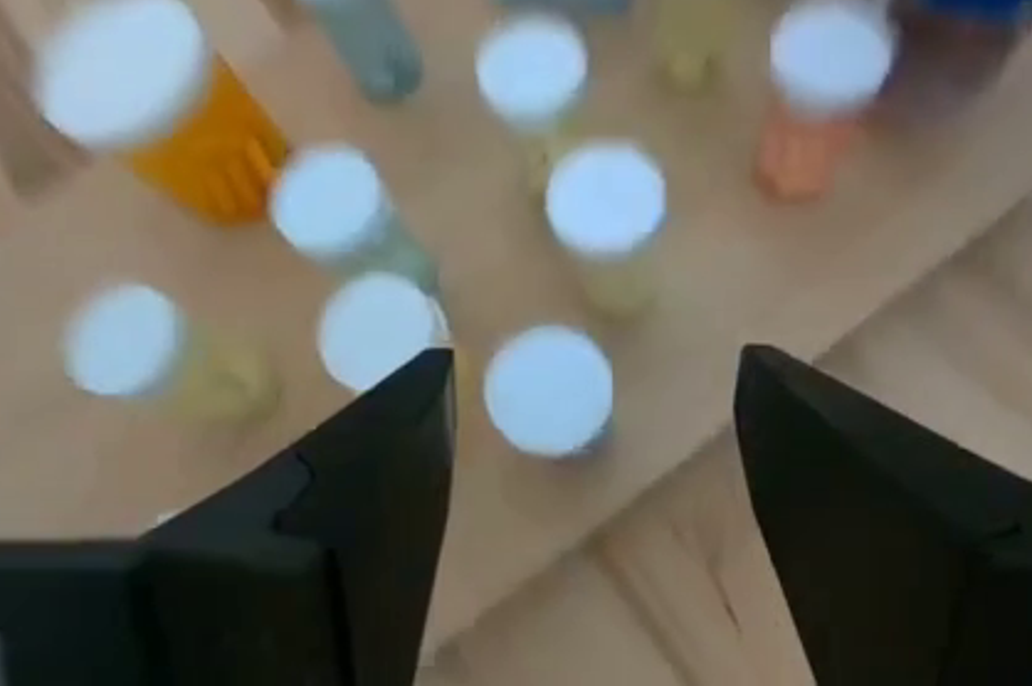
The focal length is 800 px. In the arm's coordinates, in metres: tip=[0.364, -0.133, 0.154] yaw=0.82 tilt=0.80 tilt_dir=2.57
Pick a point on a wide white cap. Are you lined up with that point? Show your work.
Wide white cap: at (549, 373)
Where the gripper would land if lowered straight down: (639, 493)
Offset right in the picture ≈ -0.016 m
Offset up in the picture ≈ 0.018 m
Picture right, in the arm's axes = (cos(yaw), sin(yaw)) = (cos(0.82), sin(0.82)) = (0.682, 0.731)
Picture up, in the arm's axes = (-sin(yaw), cos(yaw)) = (-0.731, 0.682)
Move = offset right × picture right + offset up × picture up = -0.016 × (0.682, 0.731) + 0.018 × (-0.731, 0.682) = (-0.024, 0.001) m
Target = tip + move = (0.364, -0.133) + (-0.024, 0.001) = (0.340, -0.132) m
Length of the move = √((-0.024)² + 0.001²) = 0.024 m
Lined up (within 0.02 m)? 0.024 ≥ 0.02, so no
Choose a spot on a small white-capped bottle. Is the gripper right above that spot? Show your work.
Small white-capped bottle: at (532, 65)
Where the gripper would land if lowered straight down: (639, 493)
Offset right in the picture ≈ -0.017 m
Offset up in the picture ≈ 0.090 m
Picture right, in the arm's axes = (cos(yaw), sin(yaw)) = (cos(0.82), sin(0.82)) = (0.682, 0.731)
Picture up, in the arm's axes = (-sin(yaw), cos(yaw)) = (-0.731, 0.682)
Move = offset right × picture right + offset up × picture up = -0.017 × (0.682, 0.731) + 0.090 × (-0.731, 0.682) = (-0.077, 0.049) m
Target = tip + move = (0.364, -0.133) + (-0.077, 0.049) = (0.287, -0.084) m
Length of the move = √((-0.077)² + 0.049²) = 0.091 m
Lined up (within 0.02 m)? 0.091 ≥ 0.02, so no
